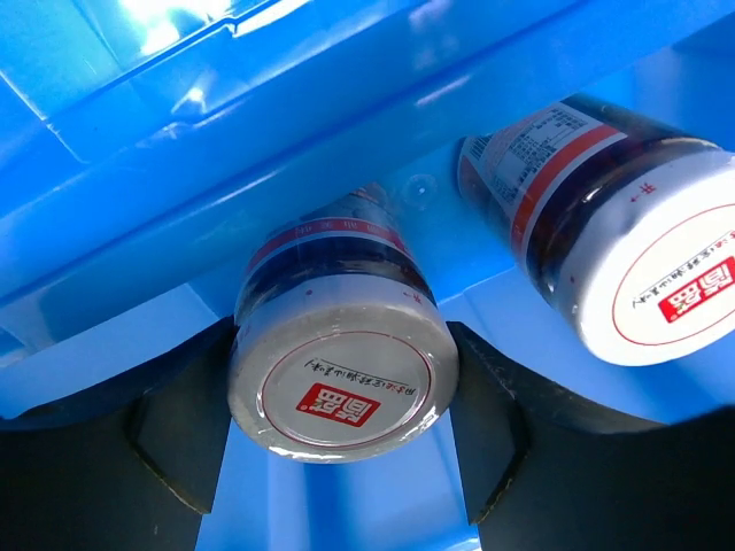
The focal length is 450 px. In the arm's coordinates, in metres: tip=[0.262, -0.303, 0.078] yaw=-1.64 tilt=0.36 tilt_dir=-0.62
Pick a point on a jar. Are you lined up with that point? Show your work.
Jar: at (611, 206)
Spot straight below the gripper: (342, 330)
Gap right in the image: about 0.065 m
Gap up in the image: about 0.051 m
Image right, in the arm's axes = (cos(yaw), sin(yaw)) = (cos(-1.64), sin(-1.64)) = (-0.069, -0.998)
Image up, in the arm's axes = (-sin(yaw), cos(yaw)) = (0.998, -0.069)
Move = gap right * image right + gap up * image up = 0.065 * (-0.069, -0.998) + 0.051 * (0.998, -0.069) = (0.046, -0.068) m
Goal = tip + move = (0.262, -0.303) + (0.046, -0.068) = (0.308, -0.371) m
Length of the move = sqrt(0.046^2 + (-0.068)^2) = 0.082 m
Lined up (within 0.02 m)? 0.082 >= 0.02, so no
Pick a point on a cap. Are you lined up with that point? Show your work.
Cap: at (342, 372)
Spot straight below the gripper: (342, 330)
Gap right in the image: about -0.005 m
Gap up in the image: about 0.016 m (measured parallel to the ground, though from here the point appears below the landing spot)
Image right, in the arm's axes = (cos(yaw), sin(yaw)) = (cos(-1.64), sin(-1.64)) = (-0.069, -0.998)
Image up, in the arm's axes = (-sin(yaw), cos(yaw)) = (0.998, -0.069)
Move = gap right * image right + gap up * image up = -0.005 * (-0.069, -0.998) + 0.016 * (0.998, -0.069) = (0.016, 0.004) m
Goal = tip + move = (0.262, -0.303) + (0.016, 0.004) = (0.278, -0.299) m
Length of the move = sqrt(0.016^2 + 0.004^2) = 0.016 m
Lined up (within 0.02 m)? 0.016 < 0.02, so yes
